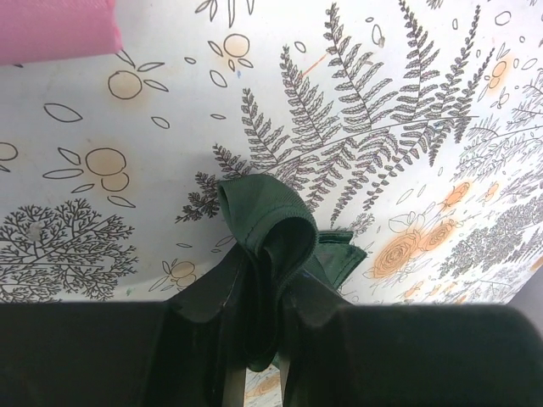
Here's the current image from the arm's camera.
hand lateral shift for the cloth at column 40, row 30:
left: 43 millimeters
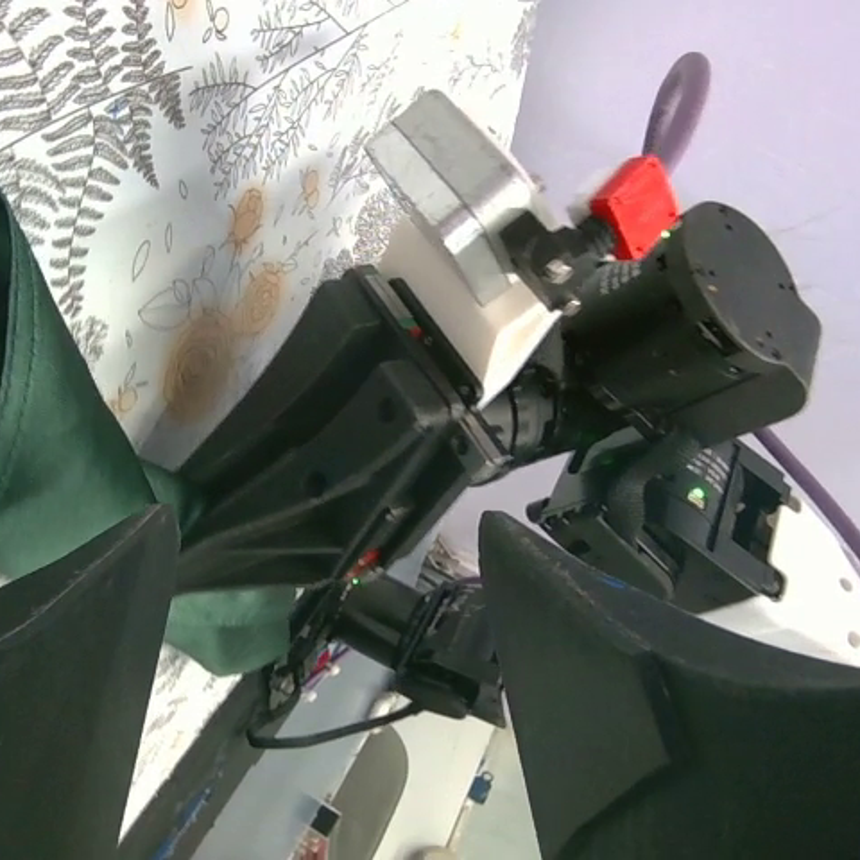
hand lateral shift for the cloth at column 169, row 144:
left: 46 millimeters
